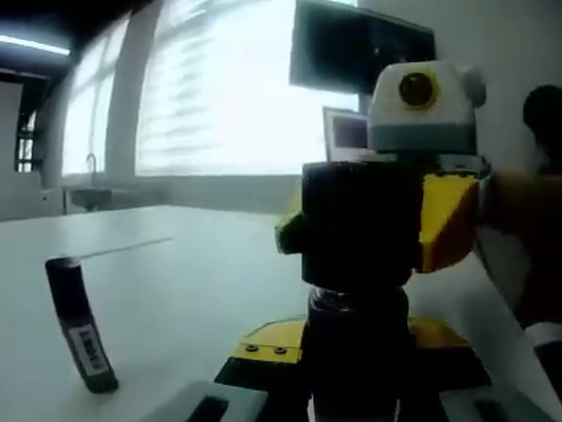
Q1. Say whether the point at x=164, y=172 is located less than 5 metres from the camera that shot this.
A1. yes

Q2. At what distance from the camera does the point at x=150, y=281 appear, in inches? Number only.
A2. 13.1

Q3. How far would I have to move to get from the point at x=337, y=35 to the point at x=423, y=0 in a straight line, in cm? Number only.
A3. 65.7

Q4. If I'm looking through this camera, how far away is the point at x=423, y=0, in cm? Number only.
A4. 98.5

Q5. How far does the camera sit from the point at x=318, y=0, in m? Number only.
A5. 0.827

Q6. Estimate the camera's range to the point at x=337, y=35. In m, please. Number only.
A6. 0.861

